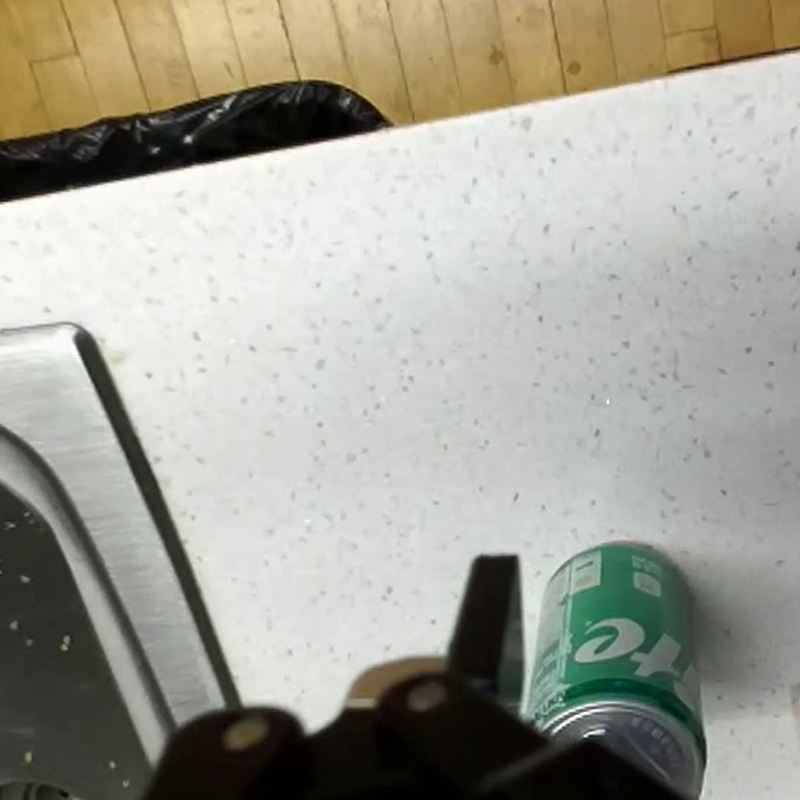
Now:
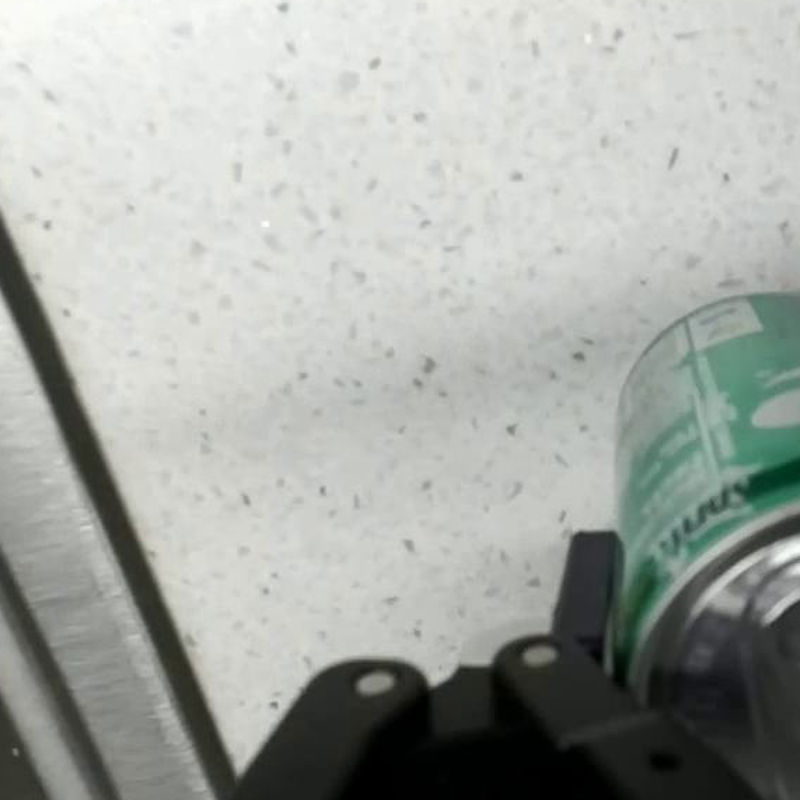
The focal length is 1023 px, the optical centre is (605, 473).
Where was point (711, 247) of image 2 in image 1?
[537, 538]
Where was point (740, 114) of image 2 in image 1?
[549, 479]
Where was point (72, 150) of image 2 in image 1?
[208, 484]
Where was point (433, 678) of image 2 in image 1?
hidden
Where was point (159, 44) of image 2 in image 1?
[256, 439]
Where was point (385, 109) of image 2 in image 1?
[370, 471]
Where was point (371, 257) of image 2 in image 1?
[361, 537]
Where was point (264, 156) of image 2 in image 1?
[307, 490]
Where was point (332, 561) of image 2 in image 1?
[336, 685]
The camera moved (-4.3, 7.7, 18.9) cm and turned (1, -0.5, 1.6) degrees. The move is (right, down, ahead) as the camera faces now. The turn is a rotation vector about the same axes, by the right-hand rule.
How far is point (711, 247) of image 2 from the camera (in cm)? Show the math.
Same point in image 1: (537, 538)
Lens distortion: small
Without the rotation = (537, 538) rotated by (-1, 0.5, -1.6) degrees = (548, 558)
Parallax in y = 558 - 247 = 311 px
Pixels from centre = 558 - 473 = 85 px
Depth = (focal length * move down - pixels from centre * move ahead) / parallax = (1023 * 7.7 - 85 * 18.9) / 311 = (7877.1 - 1606.5) / 311 = 6270.6 / 311 = 20.2 cm
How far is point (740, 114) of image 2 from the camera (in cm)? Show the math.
Same point in image 1: (549, 479)
Lens distortion: small
Without the rotation = (549, 479) rotated by (-1, 0.5, -1.6) degrees = (558, 498)
Parallax in y = 498 - 114 = 384 px
Pixels from centre = 498 - 473 = 25 px
Depth = (focal length * move down - pixels from centre * move ahead) / parallax = (1023 * 7.7 - 25 * 18.9) / 384 = (7877.1 - 472.5) / 384 = 7404.6 / 384 = 19.3 cm
